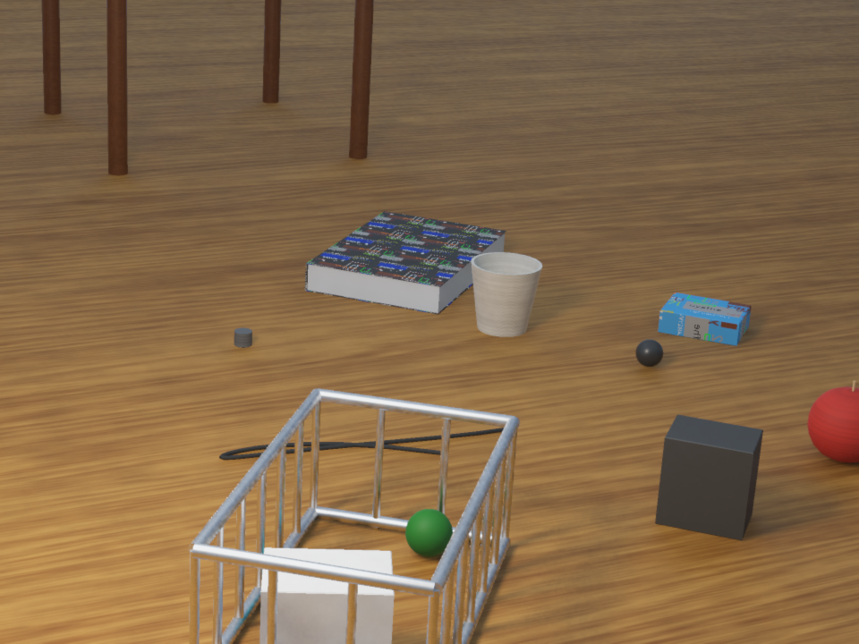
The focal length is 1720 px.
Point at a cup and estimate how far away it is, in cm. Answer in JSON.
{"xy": [504, 292], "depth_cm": 191.7}
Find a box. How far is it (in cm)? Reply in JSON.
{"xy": [704, 318], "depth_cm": 196.1}
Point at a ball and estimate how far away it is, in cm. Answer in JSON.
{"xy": [429, 532], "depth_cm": 141.8}
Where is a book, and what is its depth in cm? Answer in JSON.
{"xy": [403, 262], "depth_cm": 206.5}
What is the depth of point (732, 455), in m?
1.477
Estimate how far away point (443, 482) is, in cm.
145.0
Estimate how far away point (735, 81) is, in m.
3.353
